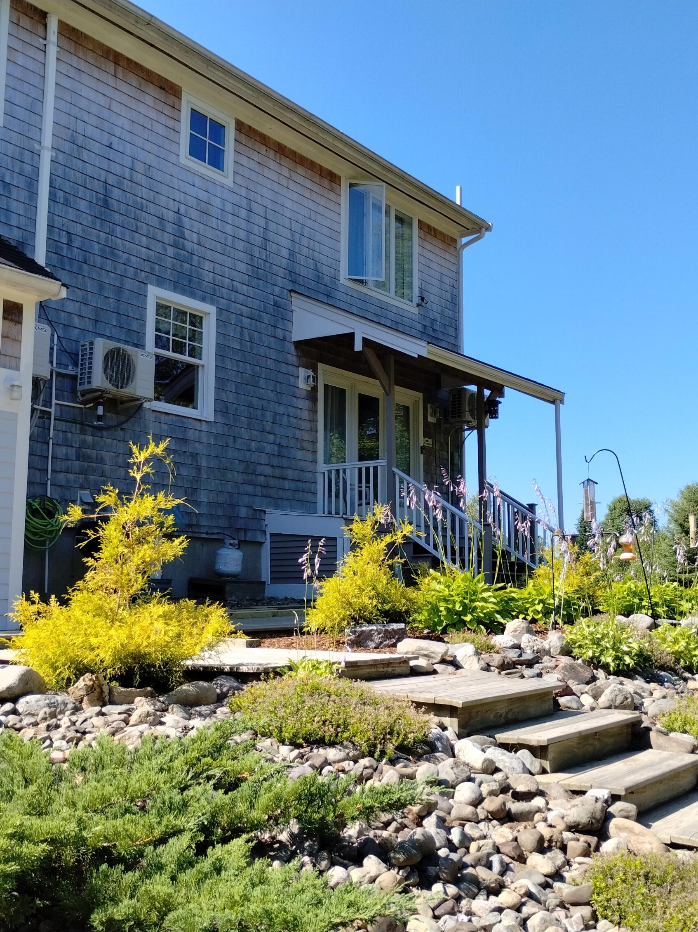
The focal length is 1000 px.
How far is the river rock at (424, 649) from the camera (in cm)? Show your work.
Edges: (396, 646), (451, 656)
Actual span ~ 35.8 cm
Span in the image = sqrt((451 - 396)**2 + (656 - 646)**2) = 56 px
Depth = focal length * actual span / span in the image = 1000 * 35.8 / 56 = 639.3 cm
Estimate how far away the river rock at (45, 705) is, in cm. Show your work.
Edges: (15, 704), (78, 704)
Actual span ~ 28.3 cm
Span in the image = 78 - 15 = 63 px
Depth = focal length * actual span / span in the image = 1000 * 28.3 / 63 = 449.2 cm
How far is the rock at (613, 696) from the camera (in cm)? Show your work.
Edges: (597, 700), (634, 700)
Actual span ~ 18.6 cm
Span in the image = 634 - 597 = 37 px
Depth = focal length * actual span / span in the image = 1000 * 18.6 / 37 = 502.7 cm
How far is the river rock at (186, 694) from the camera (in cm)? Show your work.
Edges: (161, 698), (216, 690)
Actual span ~ 22.8 cm
Span in the image = sqrt((216 - 161)**2 + (698 - 690)**2) = 56 px
Depth = focal length * actual span / span in the image = 1000 * 22.8 / 56 = 407.1 cm
